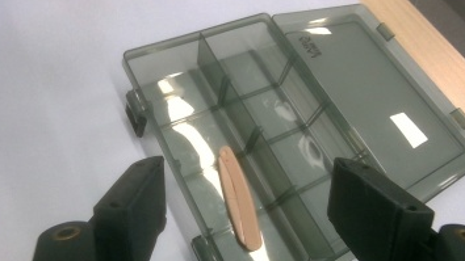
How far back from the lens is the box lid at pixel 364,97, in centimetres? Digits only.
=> 27.0
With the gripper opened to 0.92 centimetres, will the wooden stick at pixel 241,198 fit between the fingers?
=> No.
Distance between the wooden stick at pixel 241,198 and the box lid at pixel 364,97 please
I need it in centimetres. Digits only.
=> 16.1
